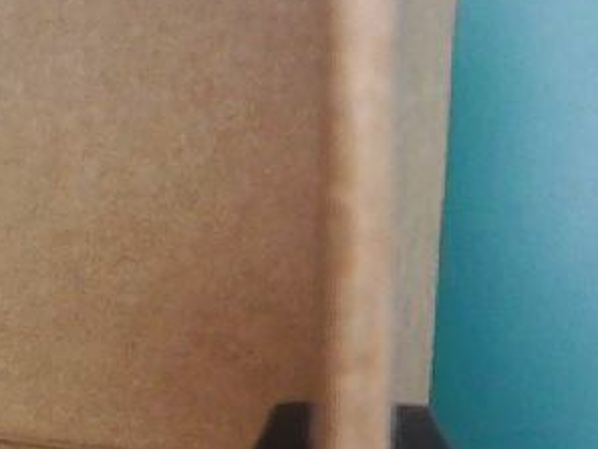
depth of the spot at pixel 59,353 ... 18.6 cm
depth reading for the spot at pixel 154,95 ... 17.4 cm
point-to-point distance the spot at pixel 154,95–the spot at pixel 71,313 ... 4.3 cm
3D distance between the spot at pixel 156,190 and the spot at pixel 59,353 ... 3.7 cm
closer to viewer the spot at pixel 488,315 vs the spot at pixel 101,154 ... the spot at pixel 101,154
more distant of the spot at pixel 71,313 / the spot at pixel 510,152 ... the spot at pixel 510,152
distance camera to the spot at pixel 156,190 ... 17.7 cm
